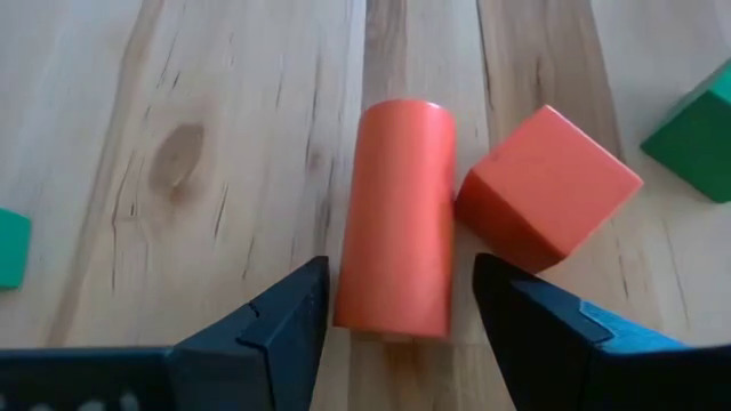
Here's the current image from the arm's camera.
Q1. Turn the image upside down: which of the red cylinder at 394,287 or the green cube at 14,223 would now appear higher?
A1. the red cylinder

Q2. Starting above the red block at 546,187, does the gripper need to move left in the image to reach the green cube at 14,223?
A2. yes

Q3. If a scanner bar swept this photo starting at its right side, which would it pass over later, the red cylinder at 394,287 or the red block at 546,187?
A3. the red cylinder

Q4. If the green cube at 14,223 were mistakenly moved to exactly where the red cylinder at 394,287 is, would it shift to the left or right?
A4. right

